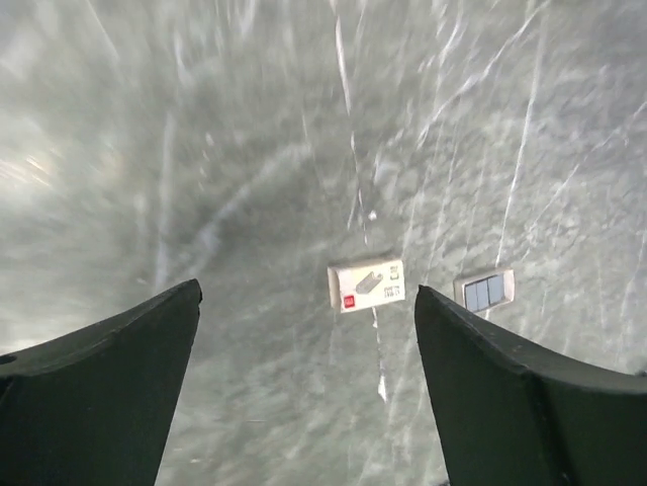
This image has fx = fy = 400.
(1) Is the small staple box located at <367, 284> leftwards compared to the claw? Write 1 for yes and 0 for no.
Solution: 0
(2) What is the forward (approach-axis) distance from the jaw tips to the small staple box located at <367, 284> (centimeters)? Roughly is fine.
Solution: About 8 centimeters.
